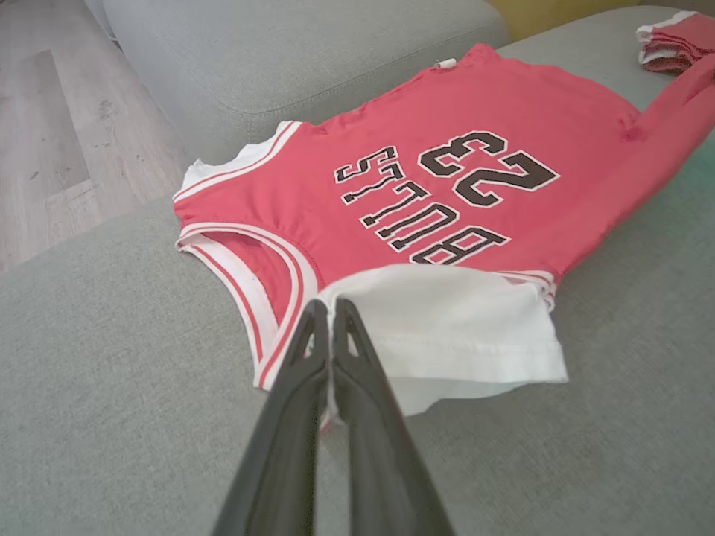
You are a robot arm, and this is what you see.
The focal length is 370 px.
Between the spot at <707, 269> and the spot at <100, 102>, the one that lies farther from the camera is the spot at <100, 102>.
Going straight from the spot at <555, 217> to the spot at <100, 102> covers 1507 mm.
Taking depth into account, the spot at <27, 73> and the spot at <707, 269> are 2186 mm apart.
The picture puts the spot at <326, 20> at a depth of 593 mm.
